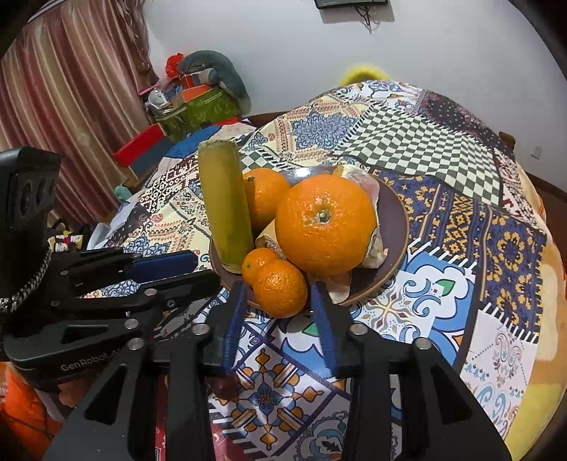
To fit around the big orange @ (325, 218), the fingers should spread 56 mm.
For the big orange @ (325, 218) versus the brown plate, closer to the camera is the big orange.
